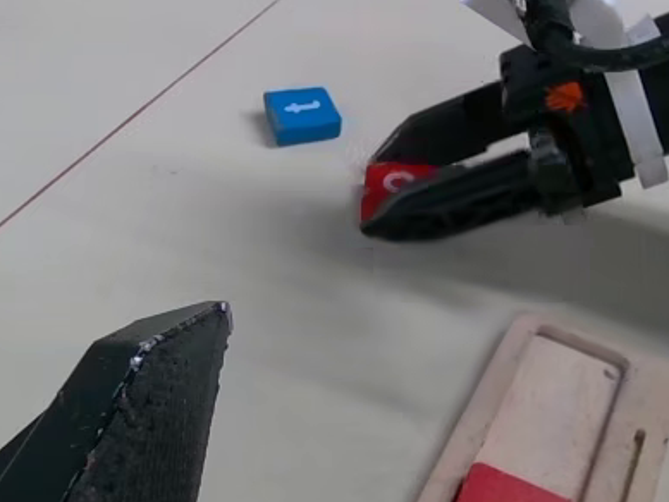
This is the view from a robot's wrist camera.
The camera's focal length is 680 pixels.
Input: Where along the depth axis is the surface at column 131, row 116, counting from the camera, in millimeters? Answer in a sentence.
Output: The range from the camera to the surface at column 131, row 116 is 304 millimeters.
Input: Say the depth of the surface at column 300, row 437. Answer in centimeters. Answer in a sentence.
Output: From where the picture was taken, the surface at column 300, row 437 is about 19.7 centimeters away.
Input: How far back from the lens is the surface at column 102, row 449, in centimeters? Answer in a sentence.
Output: The depth of the surface at column 102, row 449 is 6.4 centimeters.
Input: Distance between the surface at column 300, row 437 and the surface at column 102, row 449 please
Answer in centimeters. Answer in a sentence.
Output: The distance separating the surface at column 300, row 437 and the surface at column 102, row 449 is roughly 13.8 centimeters.
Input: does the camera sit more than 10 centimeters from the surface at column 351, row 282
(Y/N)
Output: Y
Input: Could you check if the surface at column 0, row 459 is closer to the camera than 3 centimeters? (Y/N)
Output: N
